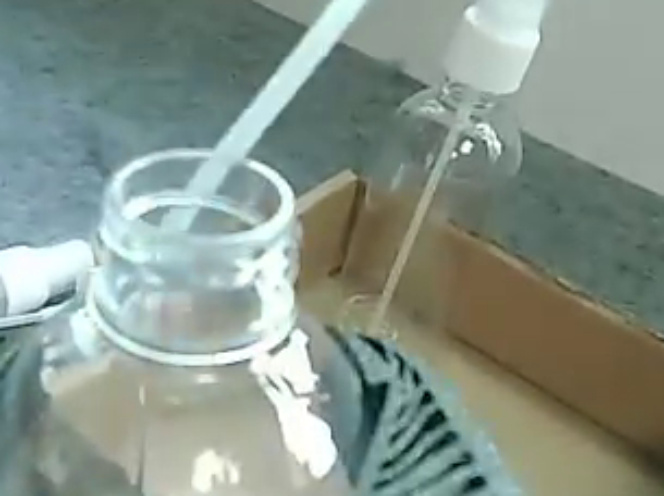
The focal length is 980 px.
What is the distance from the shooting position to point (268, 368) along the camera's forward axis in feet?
0.331

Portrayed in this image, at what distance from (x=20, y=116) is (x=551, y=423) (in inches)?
9.40

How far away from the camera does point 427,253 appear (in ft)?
0.998

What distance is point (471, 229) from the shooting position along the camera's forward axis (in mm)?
299

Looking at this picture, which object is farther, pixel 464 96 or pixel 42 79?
pixel 42 79

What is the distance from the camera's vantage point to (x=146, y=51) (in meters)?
0.471

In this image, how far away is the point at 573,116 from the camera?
480 millimetres

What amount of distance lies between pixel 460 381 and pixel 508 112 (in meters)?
0.099

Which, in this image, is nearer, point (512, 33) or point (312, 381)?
point (312, 381)

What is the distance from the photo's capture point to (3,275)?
0.295 meters

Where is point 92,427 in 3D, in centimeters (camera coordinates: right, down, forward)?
(-2.4, 1.8, 9.7)

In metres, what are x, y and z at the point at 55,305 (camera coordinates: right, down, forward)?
(-0.090, 0.019, 0.316)

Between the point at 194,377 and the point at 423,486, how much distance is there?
0.94 inches

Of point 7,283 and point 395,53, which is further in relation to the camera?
point 395,53

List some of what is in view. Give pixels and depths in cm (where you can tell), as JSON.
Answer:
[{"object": "box", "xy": [586, 390], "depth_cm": 33.5}, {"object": "clear bottle", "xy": [192, 390]}, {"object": "spray top fitted", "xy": [497, 46], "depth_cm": 27.0}]

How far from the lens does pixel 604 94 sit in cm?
46.9

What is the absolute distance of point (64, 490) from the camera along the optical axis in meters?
0.097

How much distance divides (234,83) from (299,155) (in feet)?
0.205
